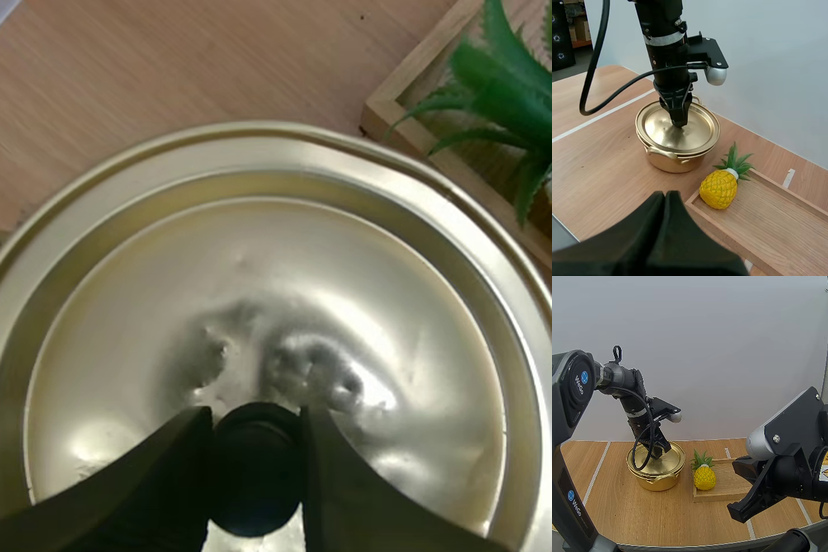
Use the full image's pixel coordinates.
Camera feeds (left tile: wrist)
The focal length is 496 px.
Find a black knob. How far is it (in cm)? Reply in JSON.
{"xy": [259, 480], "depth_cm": 11.3}
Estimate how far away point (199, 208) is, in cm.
13.9
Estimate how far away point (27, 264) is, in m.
0.132
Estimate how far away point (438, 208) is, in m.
0.132
